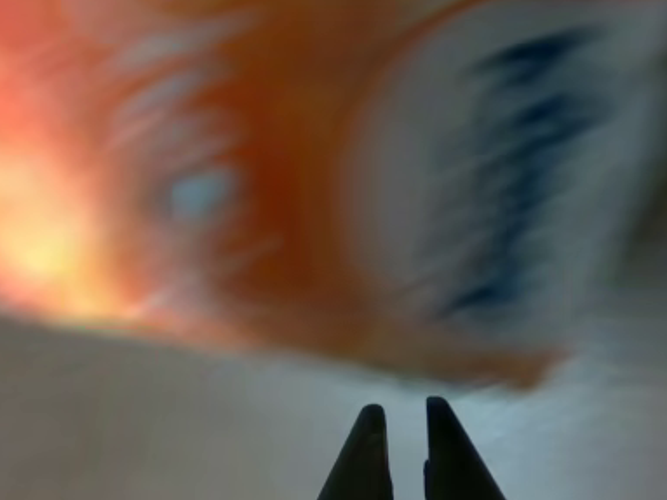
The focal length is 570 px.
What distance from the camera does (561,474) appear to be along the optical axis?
0.109 meters

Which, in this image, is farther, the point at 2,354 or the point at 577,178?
the point at 2,354

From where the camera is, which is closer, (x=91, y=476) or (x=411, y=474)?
(x=411, y=474)

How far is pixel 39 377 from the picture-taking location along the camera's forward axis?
13.5cm

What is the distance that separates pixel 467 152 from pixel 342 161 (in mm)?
19

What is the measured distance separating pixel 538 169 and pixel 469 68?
19 mm

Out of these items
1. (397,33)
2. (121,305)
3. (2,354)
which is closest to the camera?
(397,33)

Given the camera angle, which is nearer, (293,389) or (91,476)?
(293,389)

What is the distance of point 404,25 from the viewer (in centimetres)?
8.1

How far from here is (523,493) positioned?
115mm

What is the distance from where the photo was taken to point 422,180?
0.287ft

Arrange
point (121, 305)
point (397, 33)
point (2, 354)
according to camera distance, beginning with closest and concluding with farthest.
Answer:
point (397, 33)
point (121, 305)
point (2, 354)

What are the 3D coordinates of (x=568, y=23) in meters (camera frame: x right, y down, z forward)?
(0.033, -0.032, 0.075)

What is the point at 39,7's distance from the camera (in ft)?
0.291

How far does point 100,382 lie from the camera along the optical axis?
0.130 meters

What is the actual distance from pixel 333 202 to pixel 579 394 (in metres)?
0.055

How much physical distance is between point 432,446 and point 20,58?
8.5 centimetres

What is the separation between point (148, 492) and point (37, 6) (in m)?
0.117

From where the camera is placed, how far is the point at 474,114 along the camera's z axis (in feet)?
0.275

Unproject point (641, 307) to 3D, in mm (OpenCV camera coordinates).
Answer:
(48, 9, 84)

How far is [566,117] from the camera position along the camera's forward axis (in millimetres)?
82

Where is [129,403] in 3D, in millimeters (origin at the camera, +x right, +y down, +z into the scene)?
(-45, 34, 132)
